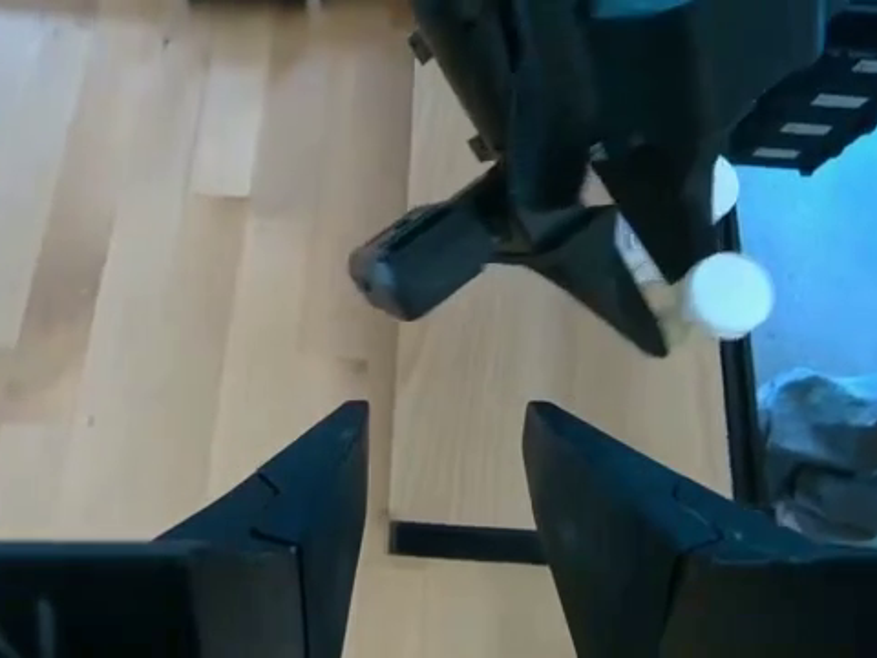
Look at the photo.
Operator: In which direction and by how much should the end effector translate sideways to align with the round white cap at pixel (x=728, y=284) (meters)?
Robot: right by 0.104 meters
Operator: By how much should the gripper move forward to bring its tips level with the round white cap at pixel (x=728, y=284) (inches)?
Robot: 3.8 inches
